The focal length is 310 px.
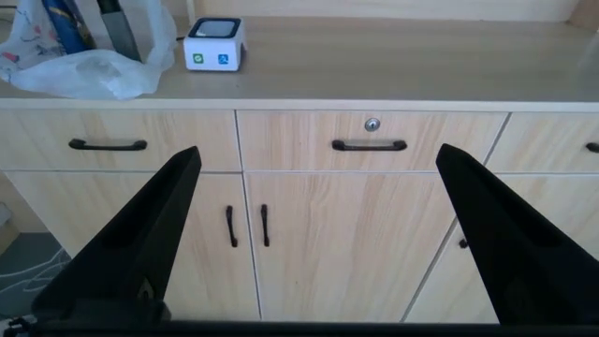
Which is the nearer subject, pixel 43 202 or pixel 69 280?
pixel 69 280

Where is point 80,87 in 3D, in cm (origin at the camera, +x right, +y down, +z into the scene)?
(-29.8, -11.3, 41.7)

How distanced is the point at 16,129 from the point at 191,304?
2.030 ft

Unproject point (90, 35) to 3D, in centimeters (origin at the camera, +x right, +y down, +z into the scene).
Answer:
(-33.4, -21.6, 48.8)

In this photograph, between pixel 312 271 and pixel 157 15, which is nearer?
pixel 157 15

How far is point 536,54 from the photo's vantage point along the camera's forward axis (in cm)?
60.8

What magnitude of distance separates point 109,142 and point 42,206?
251 millimetres

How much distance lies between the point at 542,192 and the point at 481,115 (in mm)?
262

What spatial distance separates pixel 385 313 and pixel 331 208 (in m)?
0.51

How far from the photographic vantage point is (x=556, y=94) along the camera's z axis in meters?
0.48

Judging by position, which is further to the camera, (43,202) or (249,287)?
(249,287)

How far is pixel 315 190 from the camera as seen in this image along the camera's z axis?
0.57m

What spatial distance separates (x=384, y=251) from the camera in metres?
0.70

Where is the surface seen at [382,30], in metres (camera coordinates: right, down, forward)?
(0.187, -0.310, 0.680)

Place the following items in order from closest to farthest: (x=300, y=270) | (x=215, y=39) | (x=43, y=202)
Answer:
(x=215, y=39) → (x=43, y=202) → (x=300, y=270)

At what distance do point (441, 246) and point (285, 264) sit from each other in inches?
14.16

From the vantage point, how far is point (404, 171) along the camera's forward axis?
541 mm

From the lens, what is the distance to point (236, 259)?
0.72 metres

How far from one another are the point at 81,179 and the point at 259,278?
45.2cm

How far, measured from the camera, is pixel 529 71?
54.4 centimetres

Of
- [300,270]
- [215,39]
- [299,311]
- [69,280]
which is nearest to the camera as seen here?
[69,280]

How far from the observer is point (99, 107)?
0.45 meters

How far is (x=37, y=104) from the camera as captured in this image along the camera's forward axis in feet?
1.46
